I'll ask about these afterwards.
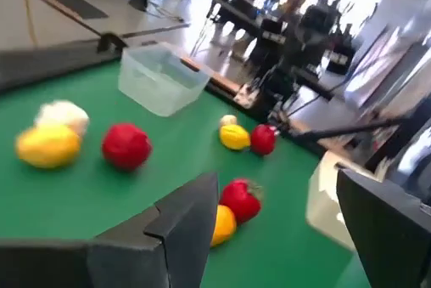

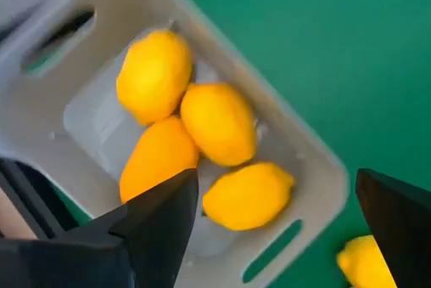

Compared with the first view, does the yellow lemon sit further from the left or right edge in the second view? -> left
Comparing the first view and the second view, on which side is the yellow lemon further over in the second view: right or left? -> right
